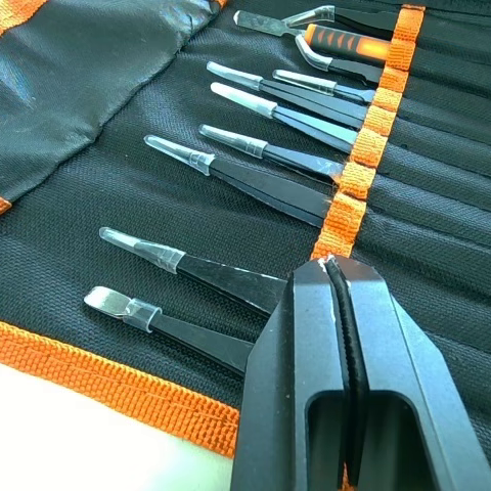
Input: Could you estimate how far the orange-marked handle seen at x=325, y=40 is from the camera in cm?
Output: 17.6
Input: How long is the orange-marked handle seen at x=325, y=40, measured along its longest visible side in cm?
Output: 3.7
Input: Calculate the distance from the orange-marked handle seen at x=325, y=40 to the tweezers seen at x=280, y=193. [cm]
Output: 8.9
